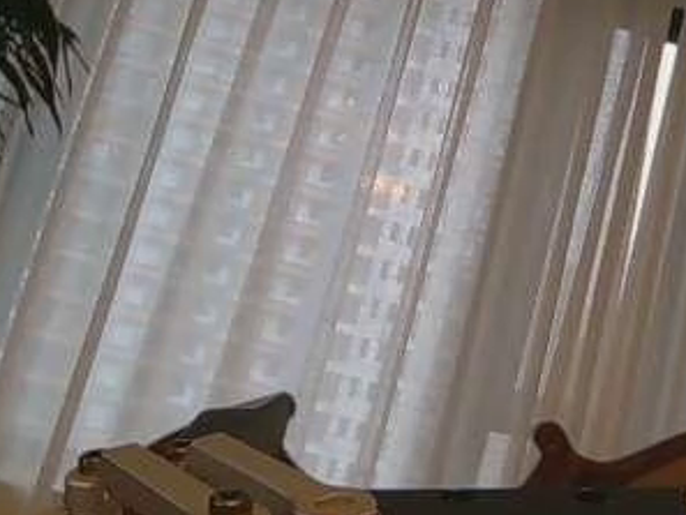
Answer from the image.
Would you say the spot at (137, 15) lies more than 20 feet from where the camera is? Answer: no
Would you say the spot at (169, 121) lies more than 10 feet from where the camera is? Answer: no
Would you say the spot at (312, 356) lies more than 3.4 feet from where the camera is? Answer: yes
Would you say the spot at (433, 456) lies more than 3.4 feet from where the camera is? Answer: yes
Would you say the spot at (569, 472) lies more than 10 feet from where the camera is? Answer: no
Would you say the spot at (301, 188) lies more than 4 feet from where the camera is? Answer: yes
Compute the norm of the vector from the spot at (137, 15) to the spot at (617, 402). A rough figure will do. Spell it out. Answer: six feet
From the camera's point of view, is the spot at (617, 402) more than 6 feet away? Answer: yes
